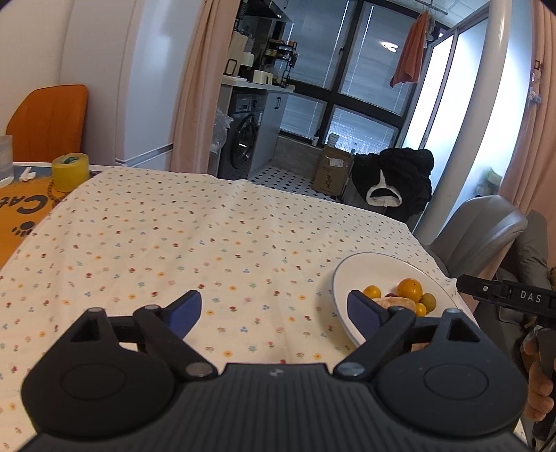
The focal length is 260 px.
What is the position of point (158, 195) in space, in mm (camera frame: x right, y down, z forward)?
(-207, -66, 419)

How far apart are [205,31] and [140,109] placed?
1.607 ft

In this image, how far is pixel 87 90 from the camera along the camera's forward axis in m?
0.703

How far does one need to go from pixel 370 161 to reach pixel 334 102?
165.8 cm

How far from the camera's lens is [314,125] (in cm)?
267.4

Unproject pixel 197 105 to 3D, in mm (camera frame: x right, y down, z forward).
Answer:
(-371, -597, 1067)

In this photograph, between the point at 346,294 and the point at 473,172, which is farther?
the point at 473,172

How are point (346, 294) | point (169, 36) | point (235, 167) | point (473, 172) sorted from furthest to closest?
point (235, 167)
point (473, 172)
point (169, 36)
point (346, 294)

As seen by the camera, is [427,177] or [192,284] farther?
[427,177]

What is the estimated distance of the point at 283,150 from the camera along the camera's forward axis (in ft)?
9.121

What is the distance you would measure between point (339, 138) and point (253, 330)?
2756mm

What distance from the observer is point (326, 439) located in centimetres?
3.7

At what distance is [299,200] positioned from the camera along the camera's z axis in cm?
53.8

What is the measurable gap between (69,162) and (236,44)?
1.441 m

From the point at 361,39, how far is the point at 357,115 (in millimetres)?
890

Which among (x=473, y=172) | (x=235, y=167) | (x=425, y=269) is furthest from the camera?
(x=235, y=167)

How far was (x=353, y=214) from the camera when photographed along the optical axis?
0.557m

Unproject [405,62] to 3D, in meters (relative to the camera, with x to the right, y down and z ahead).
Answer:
(1.024, -1.346, 1.528)

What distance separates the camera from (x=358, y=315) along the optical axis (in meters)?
0.124

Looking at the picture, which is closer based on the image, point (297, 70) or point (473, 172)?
point (473, 172)

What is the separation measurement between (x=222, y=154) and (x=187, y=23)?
0.932 meters

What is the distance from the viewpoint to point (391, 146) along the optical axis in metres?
2.503

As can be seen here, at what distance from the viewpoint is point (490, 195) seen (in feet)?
3.020
